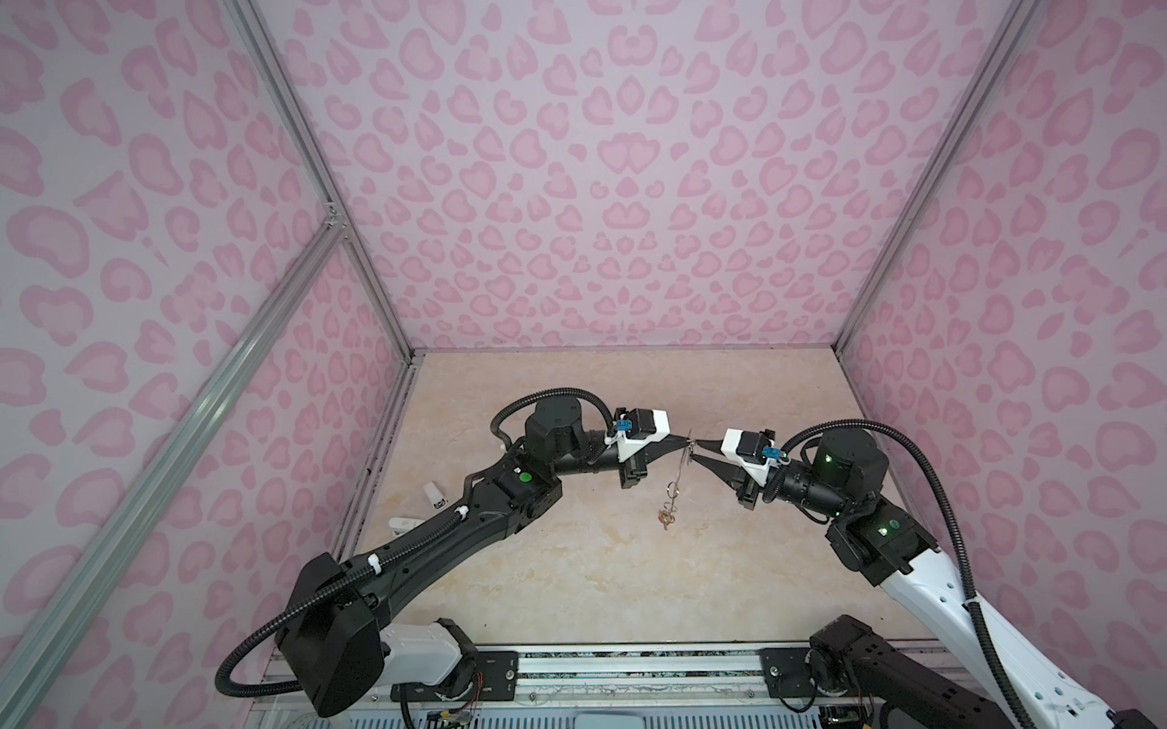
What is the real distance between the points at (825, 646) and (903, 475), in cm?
55.8
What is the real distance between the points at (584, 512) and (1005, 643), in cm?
66.1
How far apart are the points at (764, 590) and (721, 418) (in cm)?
38.8
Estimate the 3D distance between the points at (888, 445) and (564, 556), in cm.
80.8
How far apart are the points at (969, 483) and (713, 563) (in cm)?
50.8
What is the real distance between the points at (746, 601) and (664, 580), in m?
0.151
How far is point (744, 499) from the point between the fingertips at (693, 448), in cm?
10.6
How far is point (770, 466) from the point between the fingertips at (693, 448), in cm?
10.8
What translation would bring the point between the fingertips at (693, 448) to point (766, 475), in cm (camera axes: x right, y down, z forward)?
7.4, 2.3, -8.4
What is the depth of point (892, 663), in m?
0.591
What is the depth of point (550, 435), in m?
0.537
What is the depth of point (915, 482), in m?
1.010
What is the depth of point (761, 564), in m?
0.871
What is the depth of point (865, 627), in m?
0.659
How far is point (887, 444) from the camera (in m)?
1.088
